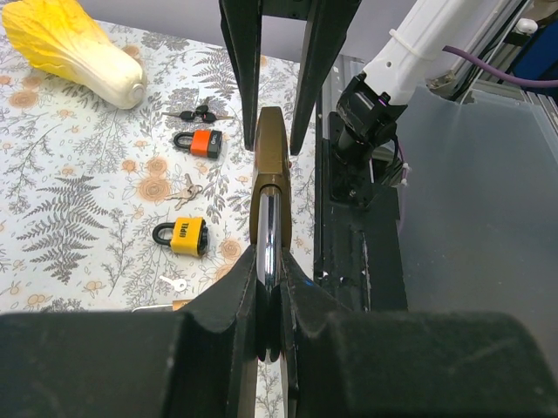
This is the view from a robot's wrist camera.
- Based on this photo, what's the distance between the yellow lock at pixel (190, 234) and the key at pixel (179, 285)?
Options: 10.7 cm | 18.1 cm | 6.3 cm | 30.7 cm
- 6.3 cm
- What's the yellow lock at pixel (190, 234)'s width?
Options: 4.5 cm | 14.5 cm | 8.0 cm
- 4.5 cm
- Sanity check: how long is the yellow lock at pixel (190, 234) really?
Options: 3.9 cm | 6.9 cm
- 6.9 cm
